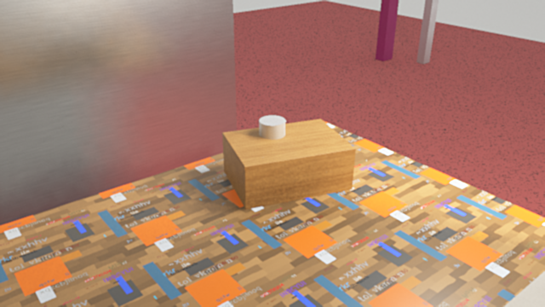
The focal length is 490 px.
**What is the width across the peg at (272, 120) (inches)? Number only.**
1.7

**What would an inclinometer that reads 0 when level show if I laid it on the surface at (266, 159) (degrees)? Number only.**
2

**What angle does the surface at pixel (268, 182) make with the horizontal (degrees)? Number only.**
90

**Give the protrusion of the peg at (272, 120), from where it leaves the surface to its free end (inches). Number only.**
1.0

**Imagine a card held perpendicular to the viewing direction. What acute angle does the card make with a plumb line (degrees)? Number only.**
27

